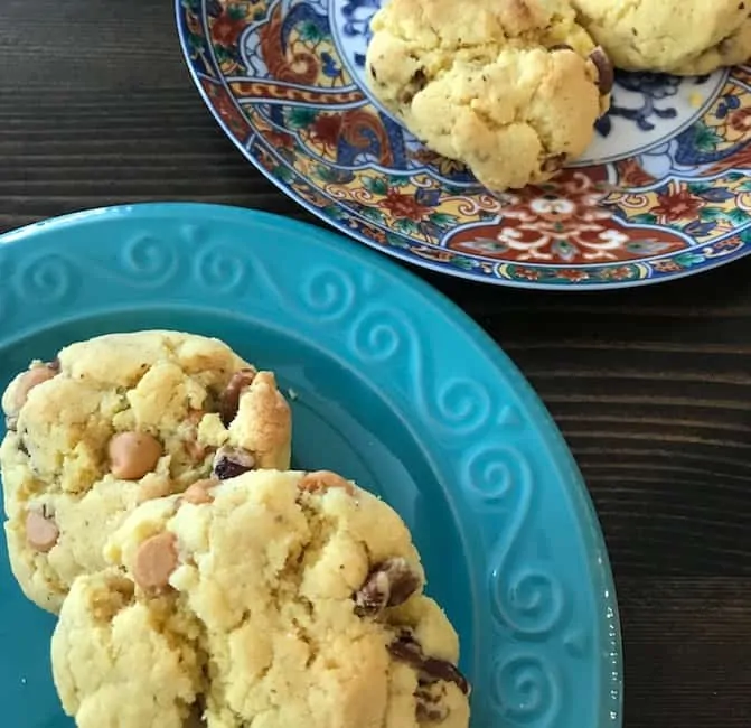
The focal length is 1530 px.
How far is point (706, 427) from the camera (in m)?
0.332
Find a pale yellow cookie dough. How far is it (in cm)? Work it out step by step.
Position in the image: (260, 615)
Endpoints: (62, 615), (444, 615)
Size in the image = 444 − 62 = 382 px
Real size ≈ 6.7 cm
Depth = focal length × real size / size in the image = 1530 × 6.7 / 382 = 26.8 cm
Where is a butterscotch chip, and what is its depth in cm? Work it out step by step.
Position in the image: (156, 562)
Endpoints: (144, 589), (167, 532)
Size in the image = √((167 − 144)² + (589 − 532)²) = 61 px
Real size ≈ 1.1 cm
Depth = focal length × real size / size in the image = 1530 × 1.1 / 61 = 27.6 cm
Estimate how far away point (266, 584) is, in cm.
26.8
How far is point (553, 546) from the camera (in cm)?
30.5
